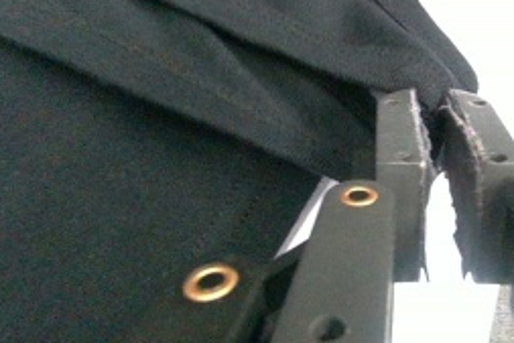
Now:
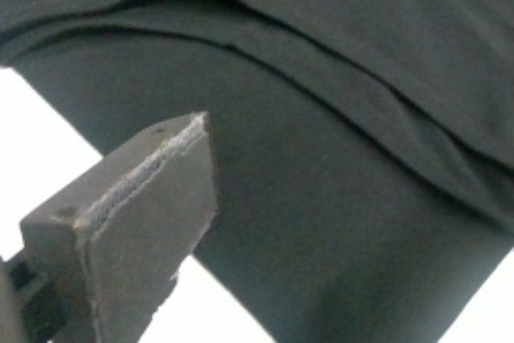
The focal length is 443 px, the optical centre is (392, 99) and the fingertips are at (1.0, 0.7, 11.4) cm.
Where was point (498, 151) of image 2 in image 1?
[291, 39]
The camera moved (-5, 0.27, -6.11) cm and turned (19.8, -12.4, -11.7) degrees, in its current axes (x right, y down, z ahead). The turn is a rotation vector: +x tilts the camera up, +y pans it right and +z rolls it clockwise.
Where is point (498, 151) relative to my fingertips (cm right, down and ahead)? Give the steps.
Same point in image 1: (291, 39)
Lens distortion: small
With the camera's turn undone = (291, 39) rotated by (-19.8, 12.4, 11.7) degrees = (387, 184)
Disparity in x = 387 - 498 = -111 px
Pixels from centre = 387 - 392 = -5 px
Depth = (focal length * move right - pixels from centre * move ahead) / disparity = (443 * (-5) - (-5) * (-6.11)) / (-111) = (-2215 - 30.55) / (-111) = -2245.55 / (-111) = 20.2 cm
Right of the camera = (x - centre x) * depth / focal length = (498 - 392) * 20.2 / 443 = 4.8 cm
Down from the camera = (y - centre y) * depth / focal length = (151 - 99) * 20.2 / 443 = 2.4 cm
Offset = (right, down, depth) - fingertips = (4.8, 2.4, 20.2) - (1.0, 0.7, 11.4) = (3.8, 1.7, 8.8) cm
Between the fingers? no
